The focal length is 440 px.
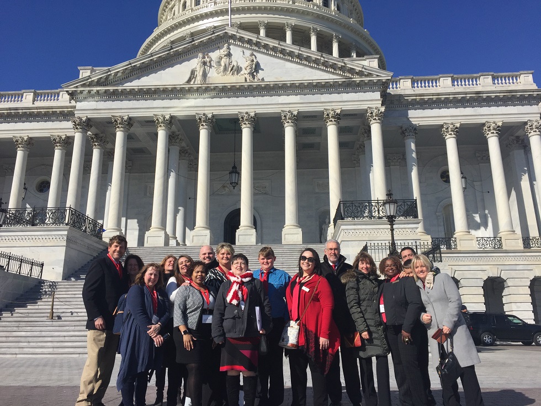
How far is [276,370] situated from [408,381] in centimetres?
194

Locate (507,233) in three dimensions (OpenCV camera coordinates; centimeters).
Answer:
(1469, 188, 2703)

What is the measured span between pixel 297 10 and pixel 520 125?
87.2 feet

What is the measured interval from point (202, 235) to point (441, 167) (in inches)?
796

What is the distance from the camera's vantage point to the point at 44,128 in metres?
31.5

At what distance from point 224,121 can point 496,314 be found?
2040 cm

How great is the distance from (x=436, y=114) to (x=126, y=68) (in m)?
20.9

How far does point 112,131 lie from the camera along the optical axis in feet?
100

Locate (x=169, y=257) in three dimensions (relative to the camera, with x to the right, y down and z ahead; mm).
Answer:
(-1758, 939, 7570)

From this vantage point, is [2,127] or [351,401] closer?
[351,401]

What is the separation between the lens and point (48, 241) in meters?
21.3

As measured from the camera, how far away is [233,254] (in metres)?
7.05

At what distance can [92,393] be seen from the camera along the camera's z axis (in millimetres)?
6133

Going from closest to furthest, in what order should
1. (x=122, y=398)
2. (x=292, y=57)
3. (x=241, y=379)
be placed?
1. (x=122, y=398)
2. (x=241, y=379)
3. (x=292, y=57)

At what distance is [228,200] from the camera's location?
1425 inches

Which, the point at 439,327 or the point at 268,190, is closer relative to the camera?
the point at 439,327

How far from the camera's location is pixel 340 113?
90.2 ft

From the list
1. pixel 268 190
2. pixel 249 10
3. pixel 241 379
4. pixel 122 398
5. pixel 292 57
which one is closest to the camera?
pixel 122 398

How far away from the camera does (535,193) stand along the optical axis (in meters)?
30.8

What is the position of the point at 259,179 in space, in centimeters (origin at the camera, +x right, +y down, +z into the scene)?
(-94, -197, 3622)

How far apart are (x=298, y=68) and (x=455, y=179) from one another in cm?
1241

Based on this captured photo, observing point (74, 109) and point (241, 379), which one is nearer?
point (241, 379)

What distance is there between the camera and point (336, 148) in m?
26.9
